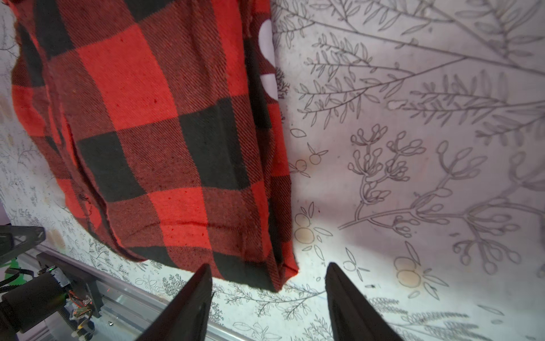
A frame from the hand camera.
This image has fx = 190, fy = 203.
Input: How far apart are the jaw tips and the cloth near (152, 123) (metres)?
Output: about 0.098 meters
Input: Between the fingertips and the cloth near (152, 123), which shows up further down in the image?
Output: the fingertips
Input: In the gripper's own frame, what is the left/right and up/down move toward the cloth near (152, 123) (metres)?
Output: 0.064 meters to the left / 0.059 meters up
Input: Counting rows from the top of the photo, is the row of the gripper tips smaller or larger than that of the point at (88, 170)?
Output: larger
